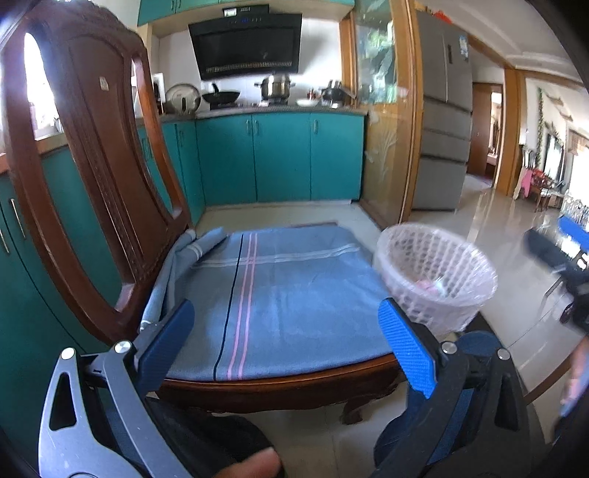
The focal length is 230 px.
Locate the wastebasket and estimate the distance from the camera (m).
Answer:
(434, 272), 0.509 m

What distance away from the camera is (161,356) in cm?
7.0

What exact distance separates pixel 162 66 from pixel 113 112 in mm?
2158

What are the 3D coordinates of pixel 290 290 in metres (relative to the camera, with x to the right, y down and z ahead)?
(0.010, 0.097, 0.401)

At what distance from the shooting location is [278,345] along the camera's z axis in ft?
0.974

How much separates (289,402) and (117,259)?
0.333 meters

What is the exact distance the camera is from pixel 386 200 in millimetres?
1395

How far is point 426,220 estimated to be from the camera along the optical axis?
5.286 feet

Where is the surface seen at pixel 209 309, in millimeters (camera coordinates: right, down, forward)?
(-131, 126, 364)

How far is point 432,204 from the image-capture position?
5.588 feet

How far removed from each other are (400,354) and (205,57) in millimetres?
2234

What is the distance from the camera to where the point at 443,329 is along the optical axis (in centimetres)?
31.3

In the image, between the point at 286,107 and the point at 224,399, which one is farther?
the point at 286,107

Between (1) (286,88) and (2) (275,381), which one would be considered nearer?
(2) (275,381)

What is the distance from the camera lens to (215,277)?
1.440ft

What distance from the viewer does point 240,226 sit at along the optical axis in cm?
154.7

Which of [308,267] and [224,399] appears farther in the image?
[308,267]

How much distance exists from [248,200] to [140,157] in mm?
1450
